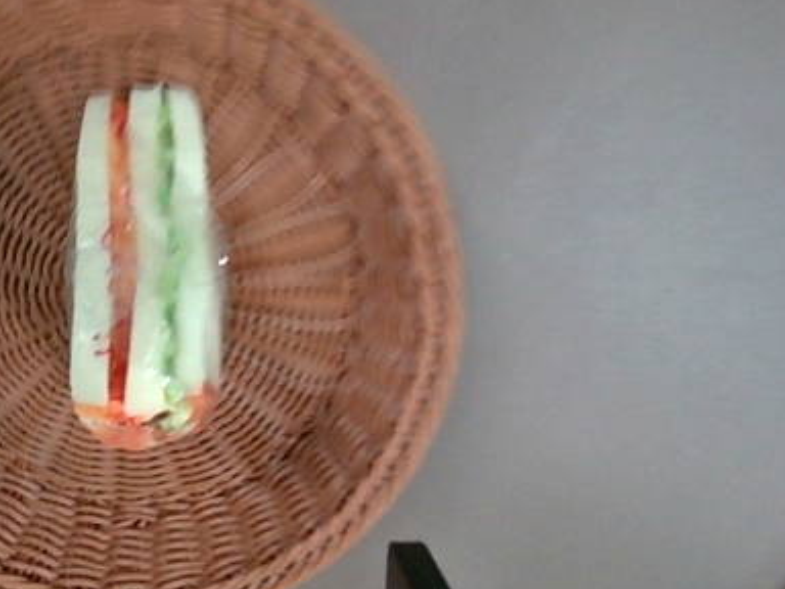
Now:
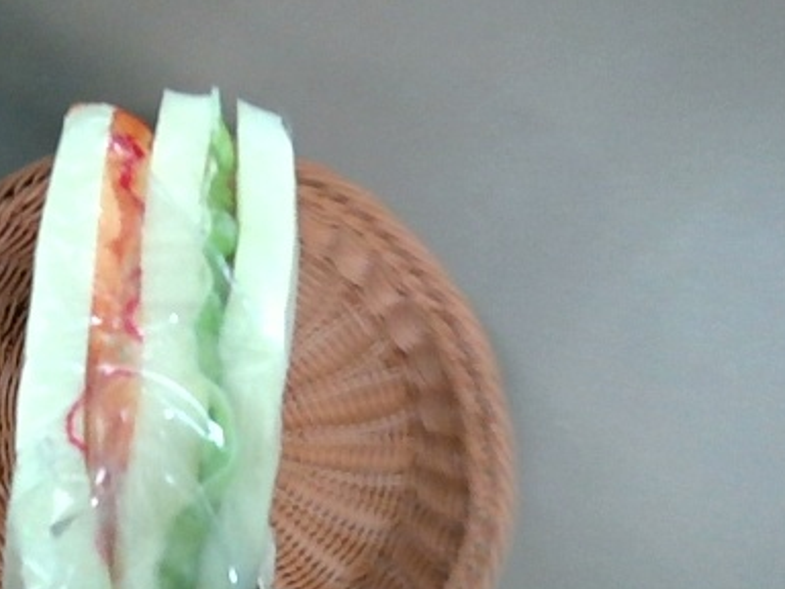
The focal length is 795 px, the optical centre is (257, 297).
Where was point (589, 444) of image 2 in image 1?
[535, 275]
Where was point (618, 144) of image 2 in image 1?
out of view
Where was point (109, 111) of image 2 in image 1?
moved
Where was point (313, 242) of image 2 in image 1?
[242, 61]
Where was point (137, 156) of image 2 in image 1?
moved
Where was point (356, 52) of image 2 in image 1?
out of view
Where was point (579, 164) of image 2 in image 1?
out of view
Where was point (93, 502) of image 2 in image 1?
moved
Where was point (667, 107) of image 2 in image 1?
out of view
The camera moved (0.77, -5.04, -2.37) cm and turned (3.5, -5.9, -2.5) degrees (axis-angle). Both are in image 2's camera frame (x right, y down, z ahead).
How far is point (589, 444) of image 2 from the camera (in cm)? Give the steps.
Same point in image 1: (535, 275)
Lens distortion: small
Without the rotation = (535, 275) rotated by (-3.5, 5.9, 2.5) degrees = (631, 338)
Disparity in y = 338 - 444 = -106 px
Pixels from centre = 338 - 297 = 41 px
Depth = (focal length * move down - pixels from centre * move ahead) / disparity = (795 * (-5.04) - 41 * (-2.37)) / (-106) = (-4006.8 - (-97.17)) / (-106) = -3909.63 / (-106) = 36.9 cm
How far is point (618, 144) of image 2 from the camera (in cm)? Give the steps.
Same point in image 1: out of view, so can't triangulate
Depth by eye ≈ 34.4 cm
